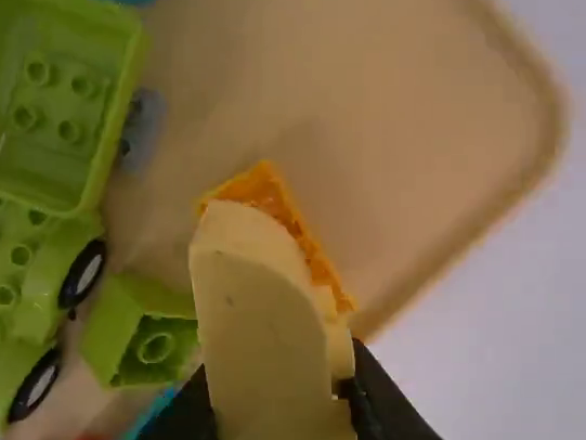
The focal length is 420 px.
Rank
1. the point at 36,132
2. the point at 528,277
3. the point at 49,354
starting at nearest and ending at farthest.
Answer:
the point at 36,132 → the point at 49,354 → the point at 528,277

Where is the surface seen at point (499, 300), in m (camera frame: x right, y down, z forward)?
(0.089, 0.035, 0.182)

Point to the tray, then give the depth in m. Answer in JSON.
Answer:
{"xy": [363, 89], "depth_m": 0.169}

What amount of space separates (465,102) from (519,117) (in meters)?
0.023

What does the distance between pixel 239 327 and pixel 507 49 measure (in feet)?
0.538

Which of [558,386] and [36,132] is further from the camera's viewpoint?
[558,386]

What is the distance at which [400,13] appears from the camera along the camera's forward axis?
0.166m

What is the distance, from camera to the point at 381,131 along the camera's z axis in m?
0.171

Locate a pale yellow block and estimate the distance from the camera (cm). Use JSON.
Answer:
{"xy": [261, 315], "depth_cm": 6.4}

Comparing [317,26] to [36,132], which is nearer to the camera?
[36,132]

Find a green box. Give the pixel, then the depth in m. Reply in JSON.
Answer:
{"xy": [29, 77], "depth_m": 0.128}

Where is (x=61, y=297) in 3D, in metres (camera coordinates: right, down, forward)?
(-0.081, 0.027, 0.146)

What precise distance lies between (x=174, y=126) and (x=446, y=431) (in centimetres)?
17.5

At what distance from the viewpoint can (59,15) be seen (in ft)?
0.415

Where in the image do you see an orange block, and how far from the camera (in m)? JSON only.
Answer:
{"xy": [272, 197], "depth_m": 0.149}

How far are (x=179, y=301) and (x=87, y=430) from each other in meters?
0.074

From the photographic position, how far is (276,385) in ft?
0.216

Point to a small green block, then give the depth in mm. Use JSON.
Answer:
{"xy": [135, 336], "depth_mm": 153}

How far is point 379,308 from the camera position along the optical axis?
0.177 metres

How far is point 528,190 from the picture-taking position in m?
0.176

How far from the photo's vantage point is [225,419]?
0.214 ft

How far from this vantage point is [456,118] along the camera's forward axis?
0.560 feet
